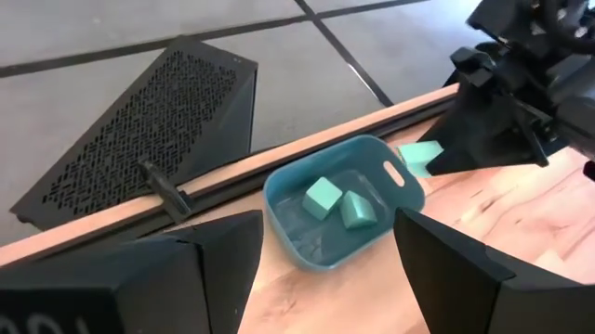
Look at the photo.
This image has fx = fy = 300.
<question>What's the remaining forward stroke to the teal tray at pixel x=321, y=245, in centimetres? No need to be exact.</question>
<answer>18</answer>
